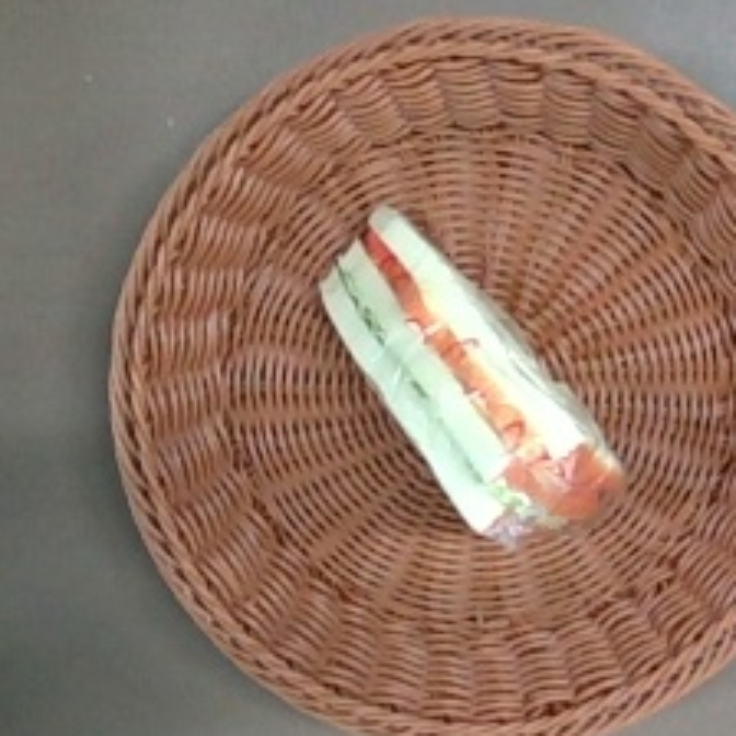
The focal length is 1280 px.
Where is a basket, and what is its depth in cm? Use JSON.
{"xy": [241, 596], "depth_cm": 54.7}
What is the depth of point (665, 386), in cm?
54.9
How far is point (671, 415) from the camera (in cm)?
55.1
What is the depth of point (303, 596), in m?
0.563
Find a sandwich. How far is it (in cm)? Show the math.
Position in the image: (464, 379)
Opposite edges: (401, 429), (518, 333)
Apparent span = √((518 - 401)² + (429 - 333)²) = 151 px
Real span ≈ 5.6 cm
Depth = focal length × real span / apparent span = 1280 × 5.6 / 151 = 47.5 cm
